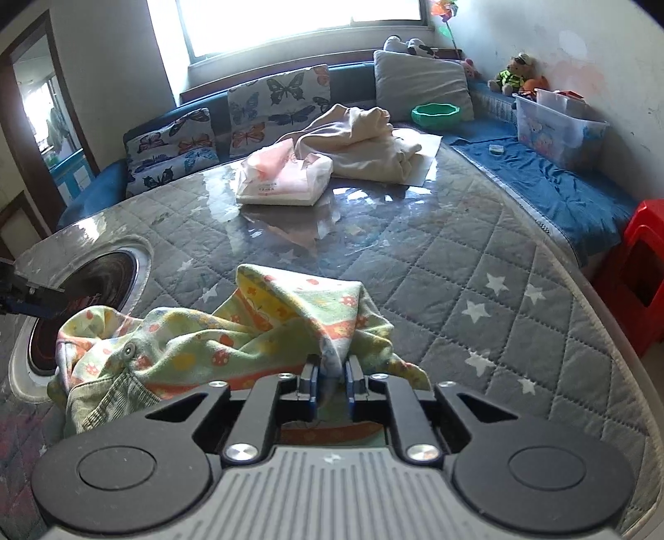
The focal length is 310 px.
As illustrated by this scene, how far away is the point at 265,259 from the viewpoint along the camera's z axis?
0.317 meters

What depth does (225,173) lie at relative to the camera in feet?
1.737

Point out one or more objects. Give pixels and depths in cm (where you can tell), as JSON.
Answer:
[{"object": "red stool", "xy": [639, 270]}, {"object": "pink-and-white package", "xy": [282, 178], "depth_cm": 35.9}, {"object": "grey quilted table", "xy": [477, 266], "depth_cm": 26.3}]

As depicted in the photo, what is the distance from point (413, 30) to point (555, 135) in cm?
182.0

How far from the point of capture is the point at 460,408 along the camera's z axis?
70mm

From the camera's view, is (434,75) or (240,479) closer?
(240,479)

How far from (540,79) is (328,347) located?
1.849 metres

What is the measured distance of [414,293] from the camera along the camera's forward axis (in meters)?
0.253

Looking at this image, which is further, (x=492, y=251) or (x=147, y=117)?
(x=147, y=117)

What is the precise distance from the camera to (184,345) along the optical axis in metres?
0.155

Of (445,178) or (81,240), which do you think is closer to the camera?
(445,178)

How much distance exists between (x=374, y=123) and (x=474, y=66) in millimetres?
2001

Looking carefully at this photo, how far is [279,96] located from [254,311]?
5.712 ft

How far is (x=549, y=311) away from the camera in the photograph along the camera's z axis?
0.213 meters

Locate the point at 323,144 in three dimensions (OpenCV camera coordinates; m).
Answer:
(-0.014, -0.222, 0.445)

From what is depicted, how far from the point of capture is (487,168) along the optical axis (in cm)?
102.3

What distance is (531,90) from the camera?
111.7cm

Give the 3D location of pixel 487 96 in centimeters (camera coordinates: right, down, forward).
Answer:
(89.6, -110.6, 136.6)
